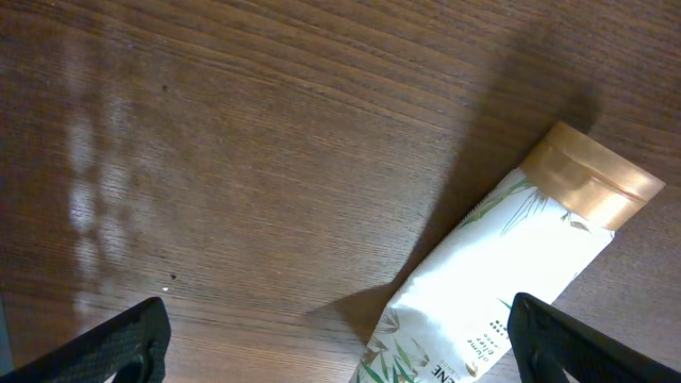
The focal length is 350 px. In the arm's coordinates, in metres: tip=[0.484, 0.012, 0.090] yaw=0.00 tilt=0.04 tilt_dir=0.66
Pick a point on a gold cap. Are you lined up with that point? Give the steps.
Gold cap: at (601, 186)
Going straight down, the gripper lands at: (334, 181)
Error right in the image: about 0.104 m
Error up in the image: about 0.017 m
Image right, in the arm's axes = (cos(yaw), sin(yaw)) = (cos(0.00), sin(0.00)) = (1.000, 0.000)
Image up, in the arm's axes = (-sin(yaw), cos(yaw)) = (0.000, 1.000)
Move = error right * image right + error up * image up = 0.104 * (1.000, 0.000) + 0.017 * (0.000, 1.000) = (0.104, 0.017) m
Goal = tip + move = (0.484, 0.012) + (0.104, 0.017) = (0.588, 0.029) m
Length of the move = sqrt(0.104^2 + 0.017^2) = 0.105 m
Lined up (within 0.02 m)? 0.105 >= 0.02, so no
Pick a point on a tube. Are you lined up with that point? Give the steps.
Tube: at (524, 244)
Going straight down, the gripper lands at: (334, 181)
Error right in the image: about 0.085 m
Error up in the image: about -0.015 m
Image right, in the arm's axes = (cos(yaw), sin(yaw)) = (cos(0.00), sin(0.00)) = (1.000, 0.000)
Image up, in the arm's axes = (-sin(yaw), cos(yaw)) = (0.000, 1.000)
Move = error right * image right + error up * image up = 0.085 * (1.000, 0.000) + (-0.015) * (0.000, 1.000) = (0.085, -0.015) m
Goal = tip + move = (0.484, 0.012) + (0.085, -0.015) = (0.569, -0.003) m
Length of the move = sqrt(0.085^2 + (-0.015)^2) = 0.086 m
Lined up (within 0.02 m)? 0.086 >= 0.02, so no
